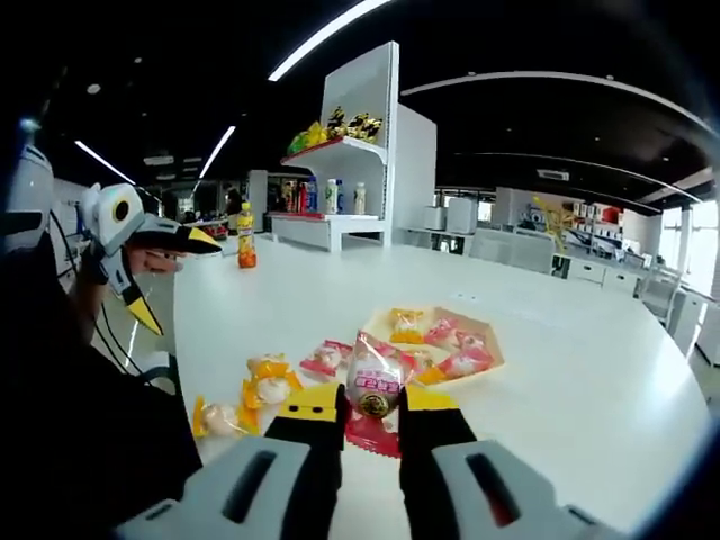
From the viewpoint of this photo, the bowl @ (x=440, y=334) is 34.2cm away.
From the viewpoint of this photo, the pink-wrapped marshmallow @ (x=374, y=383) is 10.0cm away.
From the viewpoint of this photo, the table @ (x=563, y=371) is 24.4cm away.
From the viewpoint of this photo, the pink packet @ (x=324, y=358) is 26.8cm away.
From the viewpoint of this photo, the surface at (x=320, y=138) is 111.3cm away.
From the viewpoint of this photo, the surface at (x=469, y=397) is 23.1cm away.
